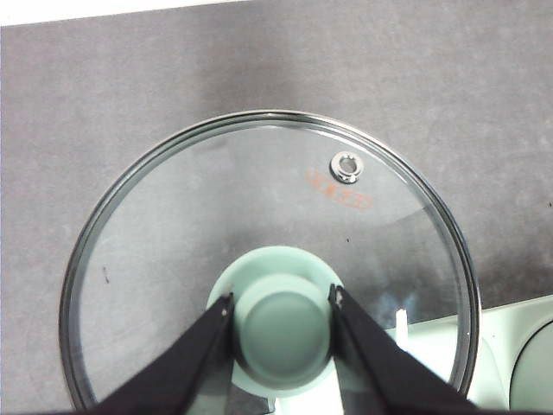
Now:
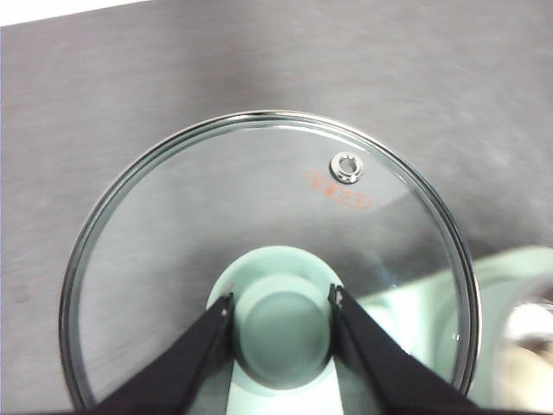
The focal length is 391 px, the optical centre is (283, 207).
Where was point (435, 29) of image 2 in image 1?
[521, 53]
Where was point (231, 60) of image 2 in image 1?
[316, 67]
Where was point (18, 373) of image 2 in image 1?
[93, 351]
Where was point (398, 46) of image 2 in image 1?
[483, 66]
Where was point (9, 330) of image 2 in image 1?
[89, 309]
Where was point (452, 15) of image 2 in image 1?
[538, 41]
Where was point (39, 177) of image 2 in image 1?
[128, 164]
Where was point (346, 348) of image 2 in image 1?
on the gripper
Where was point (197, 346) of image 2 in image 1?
on the gripper
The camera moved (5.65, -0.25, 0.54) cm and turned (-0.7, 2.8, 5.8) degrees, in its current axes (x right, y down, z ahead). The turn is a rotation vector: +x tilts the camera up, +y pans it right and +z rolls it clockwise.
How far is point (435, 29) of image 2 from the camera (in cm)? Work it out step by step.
Match in image 1: (521, 53)
Lens distortion: small
Corrected for the turn = (521, 53) rotated by (0.7, -2.8, -5.8) degrees = (480, 30)
Parallax in x = 480 − 435 = 45 px
Pixels from centre = 480 − 283 = 197 px
Depth = (focal length × move right − pixels from centre × move ahead) ÷ parallax = (391 × 5.65 − 197 × 0.54) ÷ 45 = (2209.15 − 106.38) ÷ 45 = 2102.77 ÷ 45 = 46.7 cm
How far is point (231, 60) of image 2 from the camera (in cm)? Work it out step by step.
Match in image 1: (316, 67)
Lens distortion: small
Corrected for the turn = (316, 67) rotated by (0.7, -2.8, -5.8) degrees = (282, 60)
Parallax in x = 282 − 231 = 51 px
Pixels from centre = 282 − 283 = -1 px
Depth = (focal length × move right − pixels from centre × move ahead) ÷ parallax = (391 × 5.65 − (-1) × 0.54) ÷ 51 = (2209.15 − (-0.54)) ÷ 51 = 2209.69 ÷ 51 = 43.3 cm
